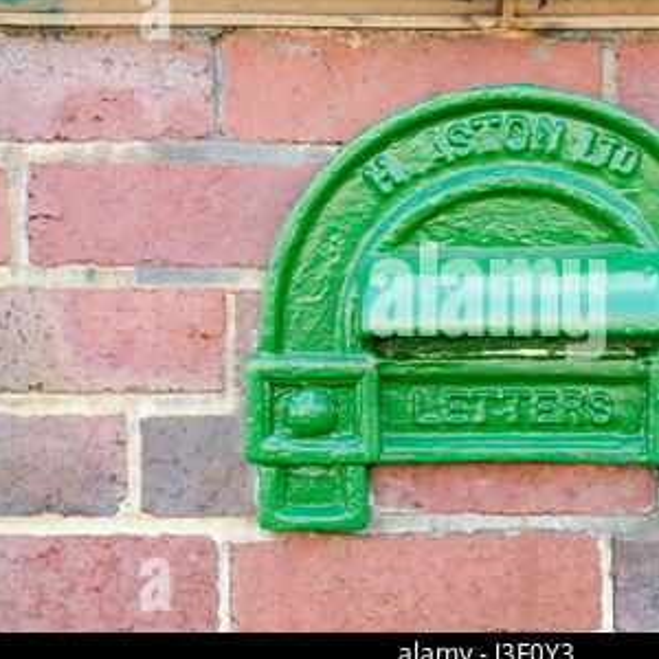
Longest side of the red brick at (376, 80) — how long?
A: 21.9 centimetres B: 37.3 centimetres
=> A
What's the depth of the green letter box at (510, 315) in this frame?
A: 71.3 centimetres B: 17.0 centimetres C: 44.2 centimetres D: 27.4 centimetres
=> A
